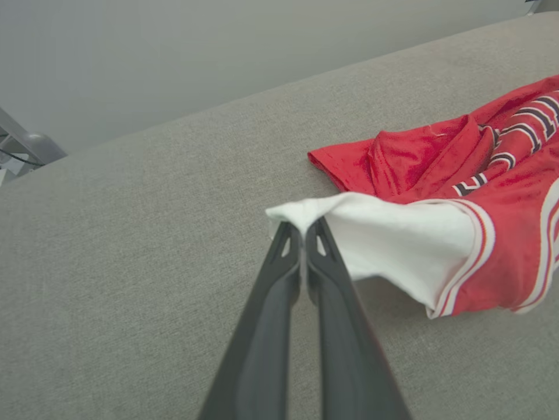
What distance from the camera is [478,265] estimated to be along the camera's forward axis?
0.461 ft

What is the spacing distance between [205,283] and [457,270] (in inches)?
7.47

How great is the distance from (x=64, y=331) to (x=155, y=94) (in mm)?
448

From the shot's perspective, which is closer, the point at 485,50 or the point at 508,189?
the point at 508,189

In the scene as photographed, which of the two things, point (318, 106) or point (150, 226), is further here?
point (318, 106)

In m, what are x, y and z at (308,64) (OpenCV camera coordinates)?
(0.063, -0.309, 0.587)

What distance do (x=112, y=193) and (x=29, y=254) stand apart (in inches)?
3.68

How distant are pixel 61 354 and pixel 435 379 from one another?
29.3 centimetres

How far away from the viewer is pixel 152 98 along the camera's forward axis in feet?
1.805

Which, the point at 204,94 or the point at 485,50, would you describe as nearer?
the point at 485,50

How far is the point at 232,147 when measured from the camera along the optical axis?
0.323 meters

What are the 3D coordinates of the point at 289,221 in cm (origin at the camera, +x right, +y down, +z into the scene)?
(0.3, 0.4, 9.8)

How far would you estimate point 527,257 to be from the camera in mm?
161

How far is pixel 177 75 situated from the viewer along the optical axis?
1.728ft

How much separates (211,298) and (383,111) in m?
0.281

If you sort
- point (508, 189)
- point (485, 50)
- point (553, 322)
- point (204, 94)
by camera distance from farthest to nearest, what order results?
point (204, 94) → point (485, 50) → point (553, 322) → point (508, 189)

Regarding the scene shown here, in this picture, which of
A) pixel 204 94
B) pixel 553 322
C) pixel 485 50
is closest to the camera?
pixel 553 322

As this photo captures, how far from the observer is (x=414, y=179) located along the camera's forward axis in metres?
0.251

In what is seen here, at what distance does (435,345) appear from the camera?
8.44 inches

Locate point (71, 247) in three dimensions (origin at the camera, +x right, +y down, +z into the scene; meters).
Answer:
(-0.198, 0.035, 0.276)

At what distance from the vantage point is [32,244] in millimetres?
284

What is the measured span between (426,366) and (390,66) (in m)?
0.381

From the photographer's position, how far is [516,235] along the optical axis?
150mm
